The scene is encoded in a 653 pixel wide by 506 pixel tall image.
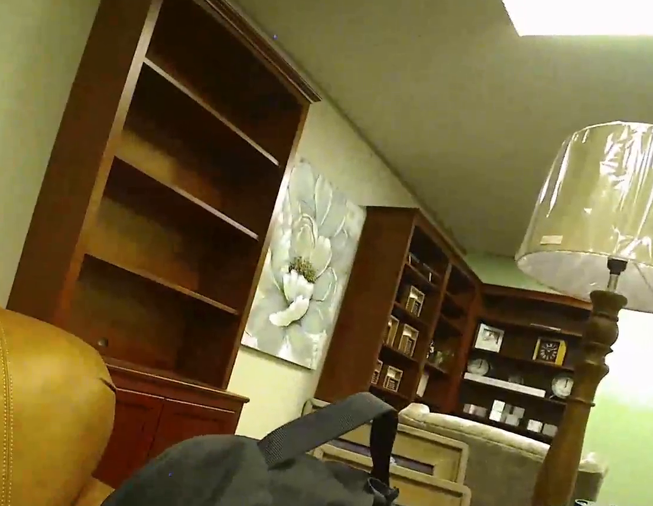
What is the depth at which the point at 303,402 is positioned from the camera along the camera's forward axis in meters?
3.387

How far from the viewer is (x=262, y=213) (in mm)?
2501

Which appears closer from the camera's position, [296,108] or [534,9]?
[534,9]

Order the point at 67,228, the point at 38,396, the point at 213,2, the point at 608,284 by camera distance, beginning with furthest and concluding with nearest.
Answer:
the point at 213,2
the point at 67,228
the point at 608,284
the point at 38,396

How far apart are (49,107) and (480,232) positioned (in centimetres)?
357.0

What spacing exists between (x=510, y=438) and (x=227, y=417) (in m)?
1.002

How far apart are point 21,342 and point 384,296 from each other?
286.5 cm

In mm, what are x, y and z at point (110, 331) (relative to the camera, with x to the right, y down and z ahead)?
(-816, 282, 2139)

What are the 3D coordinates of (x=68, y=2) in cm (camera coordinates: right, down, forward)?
(-83.7, -88.1, 189.8)

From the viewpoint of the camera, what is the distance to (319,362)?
3464 millimetres

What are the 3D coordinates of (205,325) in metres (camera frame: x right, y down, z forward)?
(-0.489, 0.293, 2.440)

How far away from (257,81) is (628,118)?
1.694 m

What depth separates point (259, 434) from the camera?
120.55 inches

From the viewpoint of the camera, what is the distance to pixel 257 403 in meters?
3.029

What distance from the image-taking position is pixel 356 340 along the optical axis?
11.434ft

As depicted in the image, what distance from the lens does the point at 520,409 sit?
4.500 metres

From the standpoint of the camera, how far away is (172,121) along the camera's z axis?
2.249 meters

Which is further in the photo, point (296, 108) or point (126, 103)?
point (296, 108)

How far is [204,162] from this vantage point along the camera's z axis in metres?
2.485

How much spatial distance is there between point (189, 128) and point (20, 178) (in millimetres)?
726

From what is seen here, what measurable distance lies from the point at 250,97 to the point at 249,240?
0.612 meters

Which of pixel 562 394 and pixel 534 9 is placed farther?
pixel 562 394

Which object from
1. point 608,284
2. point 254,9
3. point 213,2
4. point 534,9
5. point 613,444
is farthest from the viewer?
point 613,444
